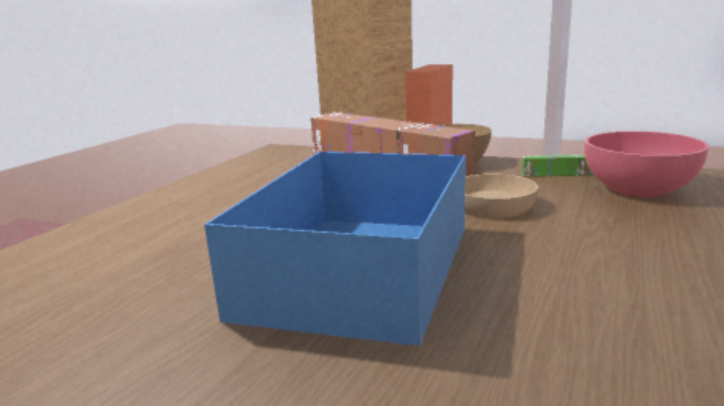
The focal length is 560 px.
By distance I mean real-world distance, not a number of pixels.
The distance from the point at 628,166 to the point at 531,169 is 128 millimeters.
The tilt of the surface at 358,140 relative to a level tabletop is 90°.
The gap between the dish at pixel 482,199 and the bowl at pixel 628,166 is 66 millimeters.
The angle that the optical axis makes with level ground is 18°.
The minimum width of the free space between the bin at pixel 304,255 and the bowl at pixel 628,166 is 160 millimeters.
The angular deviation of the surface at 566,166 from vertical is 1°.
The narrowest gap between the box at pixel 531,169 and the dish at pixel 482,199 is 71 millimeters.
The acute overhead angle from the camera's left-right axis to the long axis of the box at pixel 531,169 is 6°.
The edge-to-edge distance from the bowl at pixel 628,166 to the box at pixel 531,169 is 10 millimeters.
